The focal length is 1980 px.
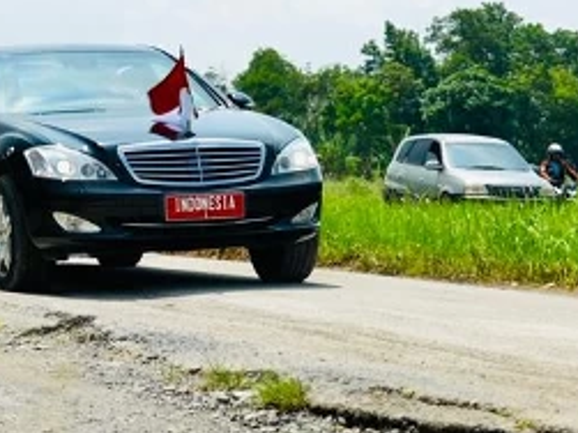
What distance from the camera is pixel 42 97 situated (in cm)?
1359

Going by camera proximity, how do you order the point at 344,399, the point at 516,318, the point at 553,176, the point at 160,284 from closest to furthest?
1. the point at 344,399
2. the point at 516,318
3. the point at 160,284
4. the point at 553,176

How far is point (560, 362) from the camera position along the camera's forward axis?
8682mm

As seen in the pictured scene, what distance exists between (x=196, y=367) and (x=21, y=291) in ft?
14.5

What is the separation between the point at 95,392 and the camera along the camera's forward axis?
328 inches

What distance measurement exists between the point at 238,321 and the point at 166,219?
213 cm

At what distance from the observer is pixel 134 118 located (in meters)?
13.1

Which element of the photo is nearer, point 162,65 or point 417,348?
point 417,348

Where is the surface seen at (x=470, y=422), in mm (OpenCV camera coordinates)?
(644, 729, 6998)

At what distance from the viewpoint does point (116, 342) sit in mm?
9725

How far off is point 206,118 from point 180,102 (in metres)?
0.26

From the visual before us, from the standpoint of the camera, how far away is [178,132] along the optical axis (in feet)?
41.9

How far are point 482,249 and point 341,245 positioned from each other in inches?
74.5

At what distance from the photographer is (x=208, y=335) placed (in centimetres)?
976

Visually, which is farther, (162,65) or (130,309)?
(162,65)

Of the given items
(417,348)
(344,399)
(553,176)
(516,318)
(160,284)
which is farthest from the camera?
(553,176)

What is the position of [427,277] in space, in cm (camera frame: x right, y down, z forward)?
(116, 51, 1658)

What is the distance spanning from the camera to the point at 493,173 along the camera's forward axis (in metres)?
29.3

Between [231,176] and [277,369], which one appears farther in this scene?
[231,176]

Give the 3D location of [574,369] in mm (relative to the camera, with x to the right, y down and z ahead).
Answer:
(1214, 651, 8425)

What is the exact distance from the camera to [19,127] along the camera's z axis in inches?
510

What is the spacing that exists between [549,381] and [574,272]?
7772mm

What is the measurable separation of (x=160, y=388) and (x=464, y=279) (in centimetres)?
814
